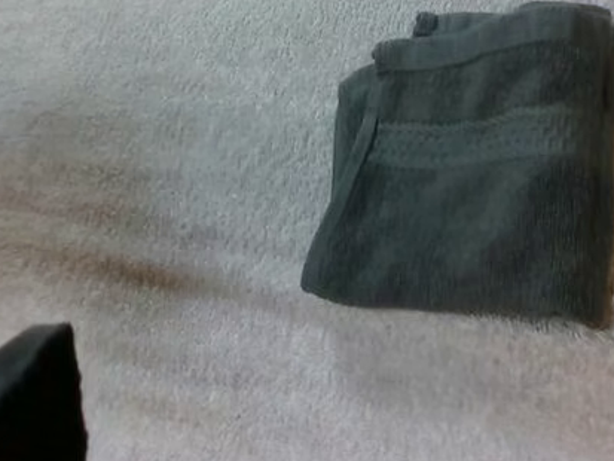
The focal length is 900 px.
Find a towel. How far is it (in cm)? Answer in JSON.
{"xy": [472, 204], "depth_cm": 43.1}
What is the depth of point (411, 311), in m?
0.44
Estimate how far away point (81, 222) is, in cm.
57.2
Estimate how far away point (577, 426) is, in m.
0.39
